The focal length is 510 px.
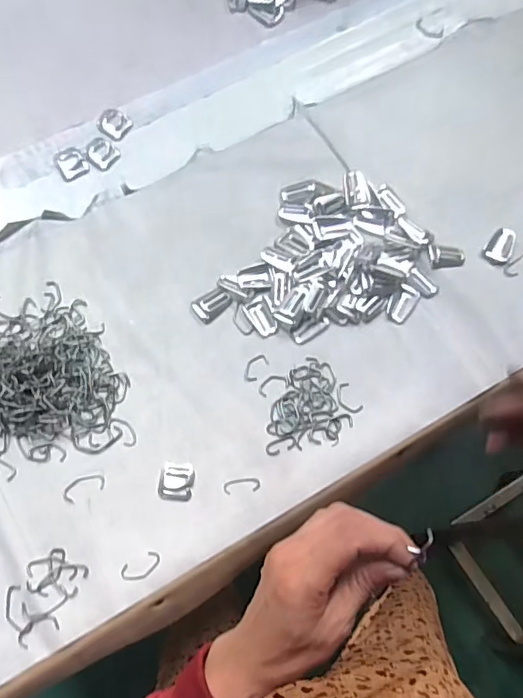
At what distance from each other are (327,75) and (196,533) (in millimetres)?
541

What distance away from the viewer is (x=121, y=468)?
46.7cm

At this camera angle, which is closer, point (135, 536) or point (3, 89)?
point (135, 536)

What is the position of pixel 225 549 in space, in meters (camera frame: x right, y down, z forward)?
(-0.034, 0.189, 0.447)

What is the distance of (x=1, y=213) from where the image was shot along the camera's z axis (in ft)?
1.868

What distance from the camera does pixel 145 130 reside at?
0.634 m

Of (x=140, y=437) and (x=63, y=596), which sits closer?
(x=63, y=596)

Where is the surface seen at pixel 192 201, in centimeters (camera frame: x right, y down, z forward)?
(-7.9, -15.0, 59.9)

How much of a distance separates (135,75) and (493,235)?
44.7 centimetres

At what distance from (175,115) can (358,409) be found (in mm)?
394

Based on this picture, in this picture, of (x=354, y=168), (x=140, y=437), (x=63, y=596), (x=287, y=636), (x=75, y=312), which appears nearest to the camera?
(x=287, y=636)

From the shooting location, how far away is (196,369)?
518mm

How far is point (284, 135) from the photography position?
640mm

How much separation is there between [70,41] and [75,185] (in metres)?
0.205

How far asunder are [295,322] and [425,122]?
0.973 feet

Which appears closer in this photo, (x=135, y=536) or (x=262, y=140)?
(x=135, y=536)

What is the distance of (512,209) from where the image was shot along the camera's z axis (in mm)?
621

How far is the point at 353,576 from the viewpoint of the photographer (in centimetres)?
27.1

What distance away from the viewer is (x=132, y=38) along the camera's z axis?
2.272ft

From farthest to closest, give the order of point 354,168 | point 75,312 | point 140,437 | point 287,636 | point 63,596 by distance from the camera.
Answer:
point 354,168, point 75,312, point 140,437, point 63,596, point 287,636

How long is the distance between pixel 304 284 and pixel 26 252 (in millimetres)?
295

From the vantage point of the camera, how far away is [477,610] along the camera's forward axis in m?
1.060

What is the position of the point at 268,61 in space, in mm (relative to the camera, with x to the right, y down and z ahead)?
(2, -317, 678)
